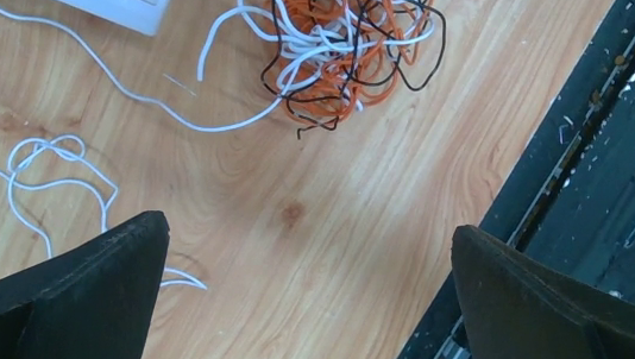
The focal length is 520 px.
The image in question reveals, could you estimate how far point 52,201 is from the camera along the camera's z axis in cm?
30.7

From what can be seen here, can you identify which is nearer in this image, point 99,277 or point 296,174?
point 99,277

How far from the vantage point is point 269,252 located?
0.332 metres

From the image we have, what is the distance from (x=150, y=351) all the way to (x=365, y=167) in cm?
18.7

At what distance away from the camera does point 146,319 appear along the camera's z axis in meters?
0.135

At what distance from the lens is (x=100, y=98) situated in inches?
11.61

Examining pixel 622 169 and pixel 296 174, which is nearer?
pixel 296 174

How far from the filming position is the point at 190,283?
330 mm

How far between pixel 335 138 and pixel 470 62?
3.74 inches

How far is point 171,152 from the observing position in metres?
0.308

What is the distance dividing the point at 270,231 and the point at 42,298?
246 millimetres

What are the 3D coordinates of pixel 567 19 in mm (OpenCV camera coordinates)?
(155, -99, 315)

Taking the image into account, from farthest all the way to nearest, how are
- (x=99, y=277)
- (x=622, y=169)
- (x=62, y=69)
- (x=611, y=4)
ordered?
(x=622, y=169), (x=611, y=4), (x=62, y=69), (x=99, y=277)

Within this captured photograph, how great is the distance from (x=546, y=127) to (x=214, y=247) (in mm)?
236

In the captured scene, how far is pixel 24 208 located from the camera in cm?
30.6

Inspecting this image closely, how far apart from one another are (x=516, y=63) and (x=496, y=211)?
0.099 m

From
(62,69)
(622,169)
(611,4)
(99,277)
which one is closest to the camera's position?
(99,277)

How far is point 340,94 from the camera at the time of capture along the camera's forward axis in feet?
0.881

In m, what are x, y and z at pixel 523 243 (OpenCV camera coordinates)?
(0.142, 0.044, 0.357)

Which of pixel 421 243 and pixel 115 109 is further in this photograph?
pixel 421 243

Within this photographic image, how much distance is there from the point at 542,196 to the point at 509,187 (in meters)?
0.024

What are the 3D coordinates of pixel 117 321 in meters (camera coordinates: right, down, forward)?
(-0.044, 0.031, 0.113)

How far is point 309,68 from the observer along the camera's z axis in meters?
0.259
